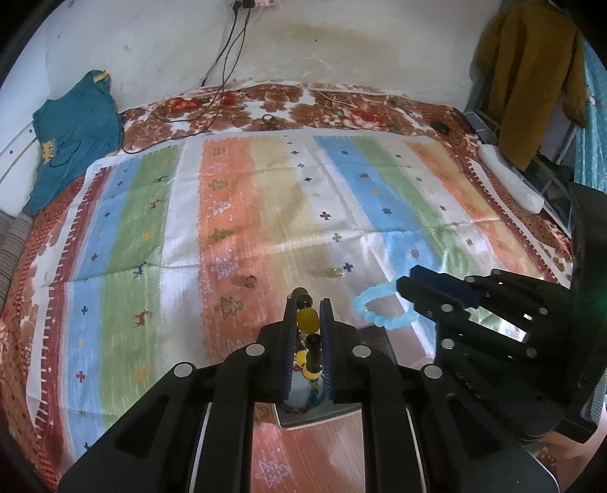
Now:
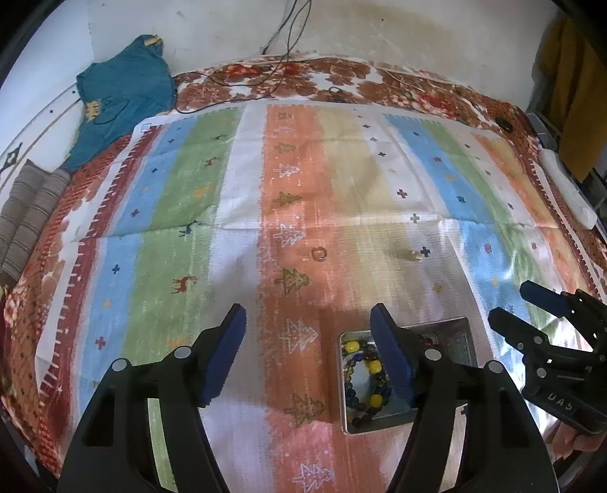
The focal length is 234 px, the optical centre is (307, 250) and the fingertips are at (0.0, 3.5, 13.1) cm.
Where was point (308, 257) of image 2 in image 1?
[241, 285]
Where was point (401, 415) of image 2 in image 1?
[339, 412]
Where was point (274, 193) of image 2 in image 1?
[210, 230]
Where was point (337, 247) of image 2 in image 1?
[265, 274]
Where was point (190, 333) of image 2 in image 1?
[152, 360]
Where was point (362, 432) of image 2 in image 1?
[306, 429]
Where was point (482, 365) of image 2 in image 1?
[418, 368]
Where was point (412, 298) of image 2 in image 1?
[337, 311]
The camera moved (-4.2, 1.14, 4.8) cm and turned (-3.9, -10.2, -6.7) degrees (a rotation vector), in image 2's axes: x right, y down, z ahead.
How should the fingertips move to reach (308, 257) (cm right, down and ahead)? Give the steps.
Same point in image 1: (241, 285)
Lens distortion: too large to triangulate
Depth by eye ≈ 29.6 cm
Right of the camera = (x - centre x) * depth / focal length = (308 - 307) * 29.6 / 234 = 0.1 cm
Down from the camera = (y - centre y) * depth / focal length = (257 - 250) * 29.6 / 234 = 0.9 cm
From the fingertips = (right, down, depth) - fingertips = (0.1, 0.9, 29.6) - (0.0, 3.5, 13.1) = (0.1, -2.6, 16.5) cm
Between the fingers? no
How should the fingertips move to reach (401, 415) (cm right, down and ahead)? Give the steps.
Same point in image 1: (339, 412)
Lens distortion: too large to triangulate
Depth by eye ≈ 18.4 cm
Right of the camera ≈ 9.7 cm
Down from the camera ≈ 17.2 cm
From the fingertips = (right, down, depth) - fingertips = (9.7, 17.2, 18.4) - (0.0, 3.5, 13.1) = (9.7, 13.7, 5.3) cm
Between the fingers? no
